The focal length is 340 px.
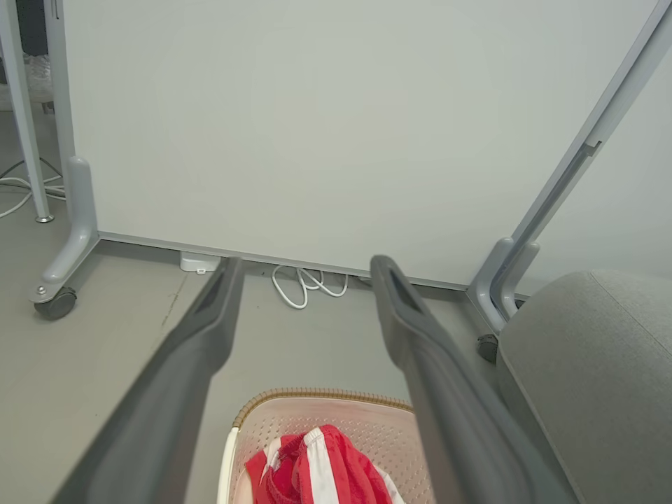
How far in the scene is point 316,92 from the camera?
1.948ft

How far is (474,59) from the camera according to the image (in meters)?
0.59

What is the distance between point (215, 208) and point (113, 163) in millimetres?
207

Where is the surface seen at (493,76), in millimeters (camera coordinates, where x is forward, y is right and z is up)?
(615, 286, 319)

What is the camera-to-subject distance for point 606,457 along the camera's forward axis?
454 mm

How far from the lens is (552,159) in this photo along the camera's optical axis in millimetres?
732

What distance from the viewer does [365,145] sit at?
26.14 inches

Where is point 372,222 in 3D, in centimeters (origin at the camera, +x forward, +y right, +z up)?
(77.4, 8.3, 6.6)

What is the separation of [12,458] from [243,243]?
509mm

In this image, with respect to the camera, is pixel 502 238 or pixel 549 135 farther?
pixel 502 238

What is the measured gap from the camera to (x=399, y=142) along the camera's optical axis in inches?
26.32

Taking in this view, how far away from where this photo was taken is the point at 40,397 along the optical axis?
1.607 ft

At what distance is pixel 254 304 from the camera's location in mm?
772

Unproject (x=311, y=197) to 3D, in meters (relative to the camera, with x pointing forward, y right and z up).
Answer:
(0.718, -0.051, 0.116)

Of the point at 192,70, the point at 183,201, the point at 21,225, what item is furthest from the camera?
the point at 21,225

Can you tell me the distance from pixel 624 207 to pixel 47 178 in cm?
156.3

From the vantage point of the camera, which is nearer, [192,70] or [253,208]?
[192,70]

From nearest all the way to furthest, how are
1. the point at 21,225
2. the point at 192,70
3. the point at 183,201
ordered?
the point at 192,70, the point at 183,201, the point at 21,225

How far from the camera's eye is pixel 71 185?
625mm

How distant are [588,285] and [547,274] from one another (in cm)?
39.7

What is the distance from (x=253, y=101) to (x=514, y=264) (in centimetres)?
74.2

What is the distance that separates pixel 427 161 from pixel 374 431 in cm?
50.5

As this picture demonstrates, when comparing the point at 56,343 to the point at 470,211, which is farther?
the point at 470,211
